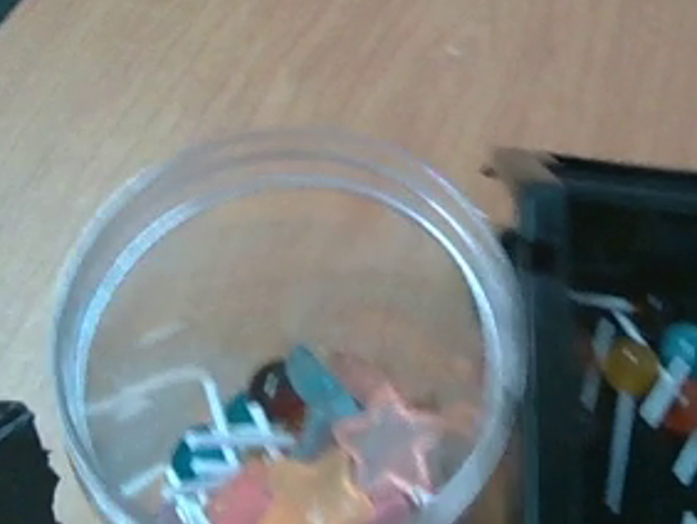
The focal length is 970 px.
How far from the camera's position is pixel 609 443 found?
24.4 centimetres

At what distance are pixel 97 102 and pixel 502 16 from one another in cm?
12.9

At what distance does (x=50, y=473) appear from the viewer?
103 millimetres

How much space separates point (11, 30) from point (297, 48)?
84mm

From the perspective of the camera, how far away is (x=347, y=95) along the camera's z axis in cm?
29.6

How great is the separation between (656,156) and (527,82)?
0.05 m

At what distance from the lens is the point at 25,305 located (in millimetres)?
263

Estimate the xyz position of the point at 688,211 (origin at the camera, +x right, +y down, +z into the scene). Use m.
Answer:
(0.085, -0.012, 0.235)

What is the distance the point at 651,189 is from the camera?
9.25 inches

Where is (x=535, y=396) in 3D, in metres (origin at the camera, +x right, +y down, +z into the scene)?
(0.033, 0.024, 0.173)

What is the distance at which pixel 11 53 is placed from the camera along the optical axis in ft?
0.97

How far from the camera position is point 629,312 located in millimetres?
257

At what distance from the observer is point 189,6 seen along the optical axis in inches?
12.11

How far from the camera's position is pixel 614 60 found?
0.31 meters

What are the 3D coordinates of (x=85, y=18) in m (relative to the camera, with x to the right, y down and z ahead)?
(-0.079, -0.075, 0.304)

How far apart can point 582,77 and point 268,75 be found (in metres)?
0.10
